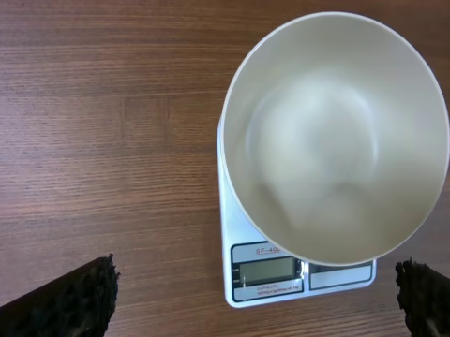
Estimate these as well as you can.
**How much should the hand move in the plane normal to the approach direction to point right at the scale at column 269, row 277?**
Right by 0.4 cm, down by 13.8 cm.

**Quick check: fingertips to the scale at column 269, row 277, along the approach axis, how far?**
13.5 cm.

